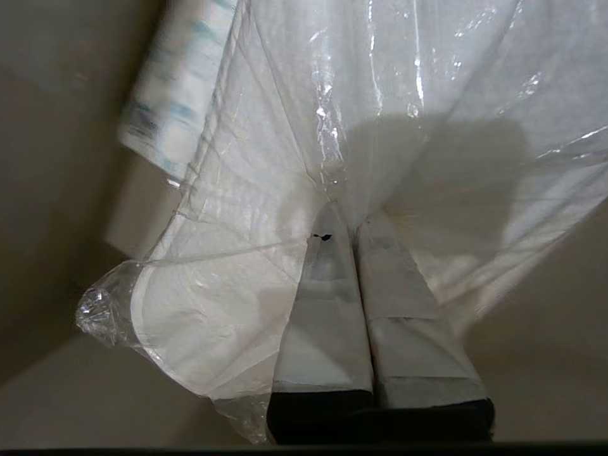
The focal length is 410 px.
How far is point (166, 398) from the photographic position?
33.2cm

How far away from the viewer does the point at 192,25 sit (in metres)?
0.23

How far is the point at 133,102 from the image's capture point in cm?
26.1

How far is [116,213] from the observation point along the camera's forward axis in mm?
337

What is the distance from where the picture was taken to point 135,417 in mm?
307

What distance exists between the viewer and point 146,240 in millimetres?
337

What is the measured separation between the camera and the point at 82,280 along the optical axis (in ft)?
1.18

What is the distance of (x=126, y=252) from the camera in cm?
34.8

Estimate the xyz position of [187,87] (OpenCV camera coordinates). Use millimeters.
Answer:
(-69, -83, 245)

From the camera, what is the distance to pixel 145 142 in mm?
269
